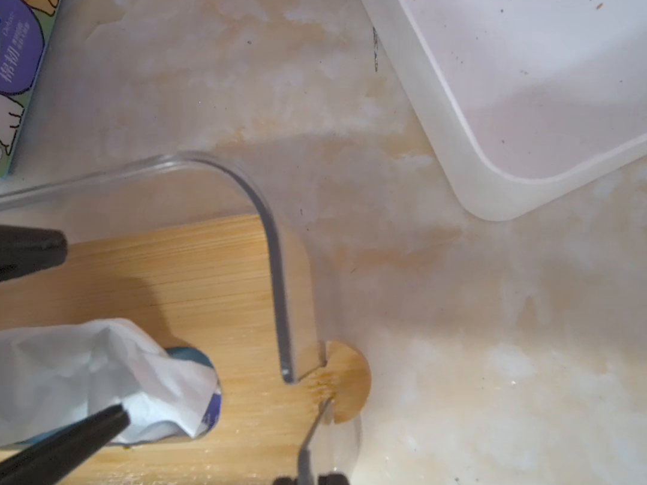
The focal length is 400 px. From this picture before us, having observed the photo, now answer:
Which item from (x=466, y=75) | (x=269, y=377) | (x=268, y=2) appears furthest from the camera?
(x=268, y=2)

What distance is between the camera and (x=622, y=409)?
0.16m

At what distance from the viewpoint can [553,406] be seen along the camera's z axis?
167 mm

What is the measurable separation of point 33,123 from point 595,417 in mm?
330

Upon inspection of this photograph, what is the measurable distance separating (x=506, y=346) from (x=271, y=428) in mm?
108

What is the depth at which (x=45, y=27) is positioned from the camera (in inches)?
9.48

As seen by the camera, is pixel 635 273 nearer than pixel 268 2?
Yes

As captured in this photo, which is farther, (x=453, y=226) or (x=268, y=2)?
(x=268, y=2)

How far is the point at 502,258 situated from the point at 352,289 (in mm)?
67

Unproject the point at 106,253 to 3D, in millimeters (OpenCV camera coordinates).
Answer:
(-79, 4, 144)

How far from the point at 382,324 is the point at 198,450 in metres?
0.10

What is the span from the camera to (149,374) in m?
0.12

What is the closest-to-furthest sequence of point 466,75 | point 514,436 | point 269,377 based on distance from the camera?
point 269,377 → point 514,436 → point 466,75

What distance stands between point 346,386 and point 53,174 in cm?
22.0

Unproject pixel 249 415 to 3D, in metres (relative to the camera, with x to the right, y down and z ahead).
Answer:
(-0.024, 0.053, 0.126)

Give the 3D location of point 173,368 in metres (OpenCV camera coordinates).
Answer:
(-0.049, 0.039, 0.127)

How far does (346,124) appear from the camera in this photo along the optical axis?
0.20m

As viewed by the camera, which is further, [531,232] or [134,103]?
[134,103]

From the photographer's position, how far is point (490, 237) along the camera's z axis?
182 millimetres

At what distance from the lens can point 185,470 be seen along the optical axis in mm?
128

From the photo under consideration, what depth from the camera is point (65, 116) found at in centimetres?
24.3

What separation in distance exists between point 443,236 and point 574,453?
9.9 cm

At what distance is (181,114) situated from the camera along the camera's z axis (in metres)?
0.23
